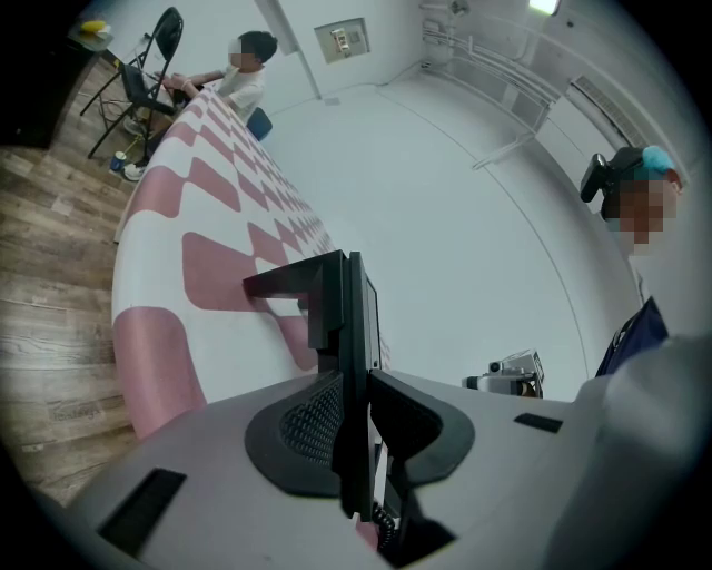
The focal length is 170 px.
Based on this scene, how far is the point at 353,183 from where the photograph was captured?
116.3cm

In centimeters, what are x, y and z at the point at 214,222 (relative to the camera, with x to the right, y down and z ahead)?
(-13.8, -6.3, 13.1)

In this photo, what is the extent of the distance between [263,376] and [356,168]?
4.823ft

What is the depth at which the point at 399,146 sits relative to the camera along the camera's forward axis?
114.0cm

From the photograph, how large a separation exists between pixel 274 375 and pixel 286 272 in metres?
0.082

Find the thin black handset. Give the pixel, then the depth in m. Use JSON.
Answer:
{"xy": [353, 334], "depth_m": 0.102}

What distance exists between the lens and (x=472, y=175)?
38.87 inches

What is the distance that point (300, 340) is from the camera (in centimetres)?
18.0

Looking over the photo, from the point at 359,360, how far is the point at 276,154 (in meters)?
2.116

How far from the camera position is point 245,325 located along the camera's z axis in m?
0.117

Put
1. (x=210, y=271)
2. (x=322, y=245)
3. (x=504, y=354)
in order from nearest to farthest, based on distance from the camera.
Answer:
(x=210, y=271) → (x=322, y=245) → (x=504, y=354)

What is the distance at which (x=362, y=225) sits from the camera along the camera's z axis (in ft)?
3.602

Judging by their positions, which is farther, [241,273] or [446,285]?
[446,285]

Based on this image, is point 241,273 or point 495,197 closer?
point 241,273

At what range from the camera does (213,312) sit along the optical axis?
94mm

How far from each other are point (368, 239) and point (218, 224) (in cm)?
99.5

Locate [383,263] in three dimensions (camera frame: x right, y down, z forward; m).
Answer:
(0.175, -0.143, 1.035)

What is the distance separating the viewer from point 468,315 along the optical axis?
0.888 meters
